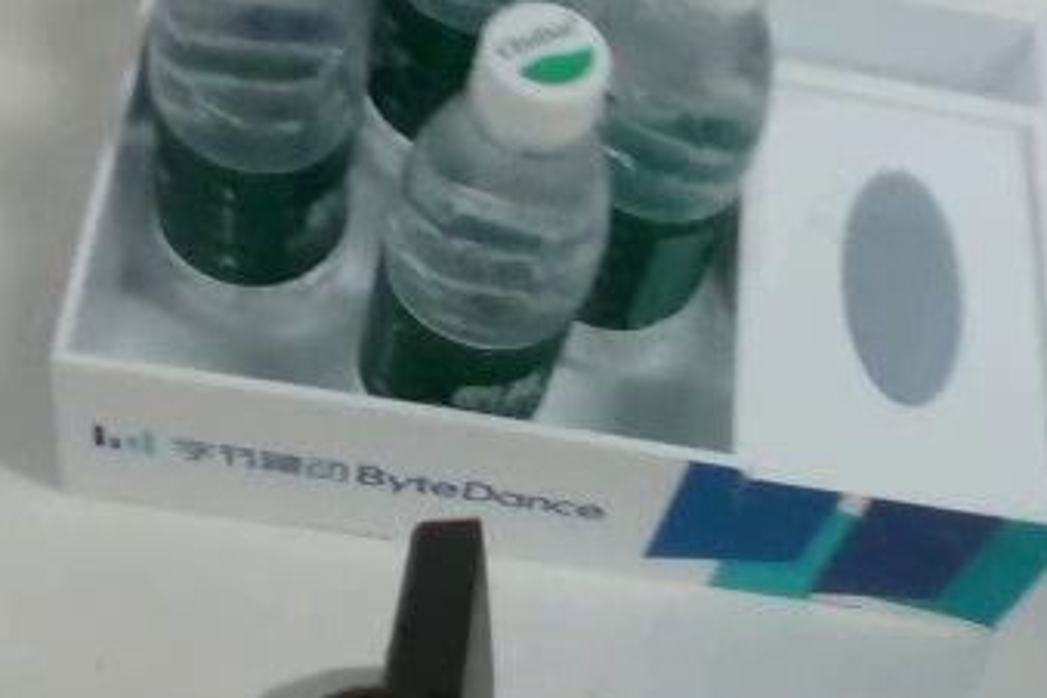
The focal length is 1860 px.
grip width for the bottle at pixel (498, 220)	0.053 m
